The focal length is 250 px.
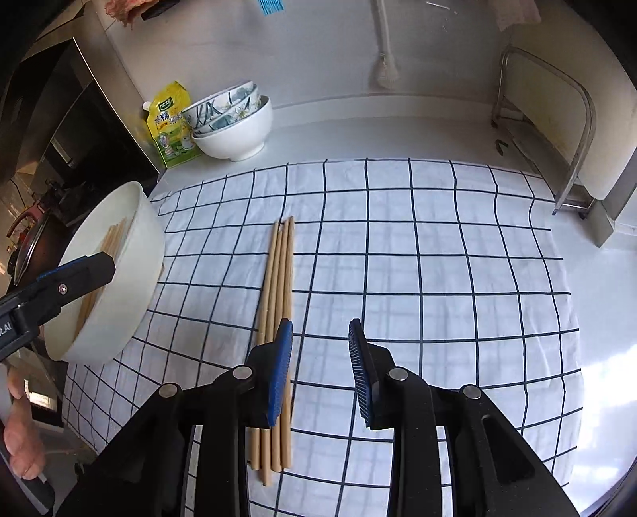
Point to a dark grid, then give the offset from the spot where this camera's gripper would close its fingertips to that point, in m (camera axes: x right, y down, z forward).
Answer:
(438, 259), offset (0.104, -0.047, 0.070)

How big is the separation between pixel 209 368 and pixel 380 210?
22.4cm

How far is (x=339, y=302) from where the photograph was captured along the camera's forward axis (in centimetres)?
20.1

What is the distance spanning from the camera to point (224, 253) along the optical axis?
0.836 ft

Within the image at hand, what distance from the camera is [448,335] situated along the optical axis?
0.545ft

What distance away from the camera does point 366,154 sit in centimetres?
29.8

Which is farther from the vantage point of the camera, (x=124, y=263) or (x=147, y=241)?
(x=147, y=241)

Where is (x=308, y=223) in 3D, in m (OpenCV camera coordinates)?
(-0.011, -0.050, 0.250)

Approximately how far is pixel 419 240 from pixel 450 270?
4.2 cm

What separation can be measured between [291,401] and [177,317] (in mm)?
151

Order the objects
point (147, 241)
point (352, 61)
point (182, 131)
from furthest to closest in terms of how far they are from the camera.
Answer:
point (182, 131) > point (352, 61) > point (147, 241)

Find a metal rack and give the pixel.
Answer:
(557, 131)

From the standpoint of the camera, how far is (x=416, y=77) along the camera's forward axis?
0.273 m

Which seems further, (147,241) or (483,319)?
(147,241)

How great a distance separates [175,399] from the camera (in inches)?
2.42

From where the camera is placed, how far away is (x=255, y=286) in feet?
0.737

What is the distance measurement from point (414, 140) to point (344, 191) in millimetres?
155

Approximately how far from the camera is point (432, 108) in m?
0.308

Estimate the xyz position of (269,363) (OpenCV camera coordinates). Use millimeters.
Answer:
(-19, 35, 86)
